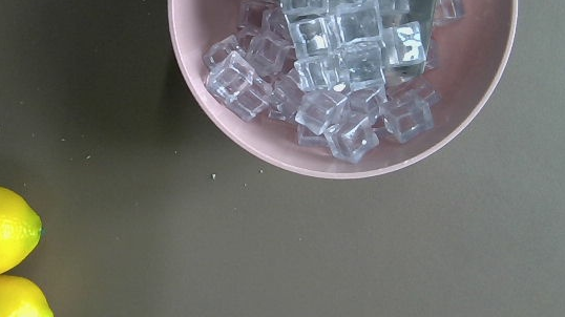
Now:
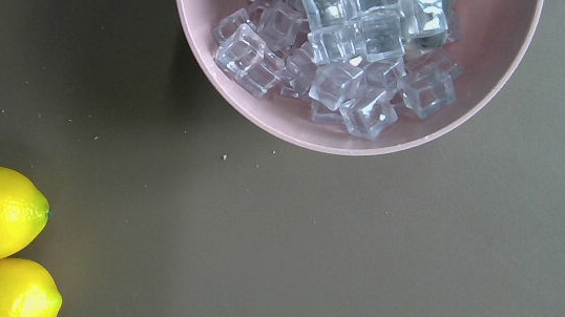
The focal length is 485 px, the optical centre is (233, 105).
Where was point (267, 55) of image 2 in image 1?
[255, 80]
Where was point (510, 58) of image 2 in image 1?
[484, 87]
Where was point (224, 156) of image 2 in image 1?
[213, 176]
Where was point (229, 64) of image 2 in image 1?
[219, 89]
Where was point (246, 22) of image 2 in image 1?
[235, 49]
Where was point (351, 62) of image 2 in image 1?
[335, 88]
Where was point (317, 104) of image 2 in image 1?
[303, 128]
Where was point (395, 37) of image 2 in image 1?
[376, 67]
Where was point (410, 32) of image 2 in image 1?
[390, 62]
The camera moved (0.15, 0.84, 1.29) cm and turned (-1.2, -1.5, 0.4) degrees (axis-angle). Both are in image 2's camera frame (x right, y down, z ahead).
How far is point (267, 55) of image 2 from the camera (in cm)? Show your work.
In image 1: (255, 80)
Lens distortion: small
With the camera's turn undone = (255, 80) rotated by (1.2, 1.5, -0.4) degrees = (268, 70)
Disparity in y = 70 - 55 = 15 px
Pixels from centre = 70 - 105 = -35 px
Depth = (focal length * move down - pixels from centre * move ahead) / disparity = (485 * 0.84 - (-35) * 1.29) / 15 = (407.4 - (-45.15)) / 15 = 452.55 / 15 = 30.2 cm
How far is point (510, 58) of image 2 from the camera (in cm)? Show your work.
In image 1: (484, 87)
Lens distortion: small
With the camera's turn undone = (484, 87) rotated by (1.2, 1.5, -0.4) degrees = (500, 75)
Disparity in y = 75 - 58 = 17 px
Pixels from centre = 75 - 105 = -30 px
Depth = (focal length * move down - pixels from centre * move ahead) / disparity = (485 * 0.84 - (-30) * 1.29) / 17 = (407.4 - (-38.7)) / 17 = 446.1 / 17 = 26.2 cm
